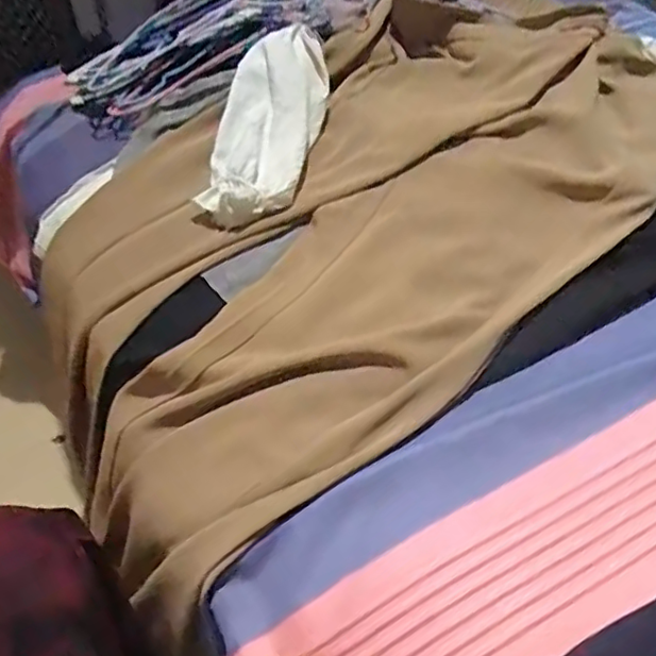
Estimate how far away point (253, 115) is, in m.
0.63
